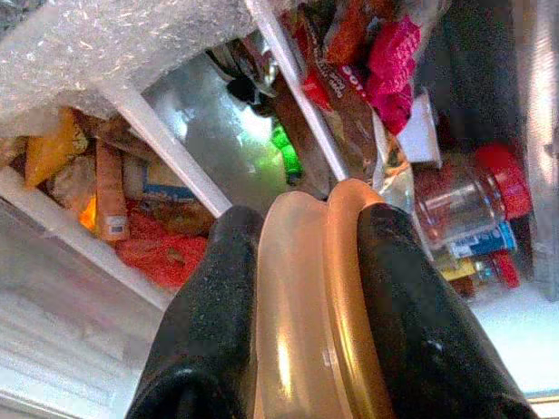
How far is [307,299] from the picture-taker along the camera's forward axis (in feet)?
0.241

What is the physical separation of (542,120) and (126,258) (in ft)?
1.766

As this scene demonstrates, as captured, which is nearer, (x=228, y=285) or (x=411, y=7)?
(x=228, y=285)

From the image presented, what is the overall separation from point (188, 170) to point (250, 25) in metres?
0.186

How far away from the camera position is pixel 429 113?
42.5cm

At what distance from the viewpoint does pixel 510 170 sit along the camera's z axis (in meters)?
0.411

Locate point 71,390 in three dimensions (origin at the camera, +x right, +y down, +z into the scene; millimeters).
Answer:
(-388, 337, 680)

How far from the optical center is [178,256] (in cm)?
55.1

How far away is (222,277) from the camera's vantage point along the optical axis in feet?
0.226

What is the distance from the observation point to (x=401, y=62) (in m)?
0.301

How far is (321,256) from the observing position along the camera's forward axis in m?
0.083

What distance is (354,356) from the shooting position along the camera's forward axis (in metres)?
0.065

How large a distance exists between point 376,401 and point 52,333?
78.3 cm

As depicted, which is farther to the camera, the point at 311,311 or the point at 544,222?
the point at 544,222

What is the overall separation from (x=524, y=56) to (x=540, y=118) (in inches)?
2.70

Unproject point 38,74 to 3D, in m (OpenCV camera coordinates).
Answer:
(-0.134, -0.075, 0.202)

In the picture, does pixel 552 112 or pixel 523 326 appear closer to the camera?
pixel 552 112

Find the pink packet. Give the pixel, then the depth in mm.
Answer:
[394, 69], 300 mm
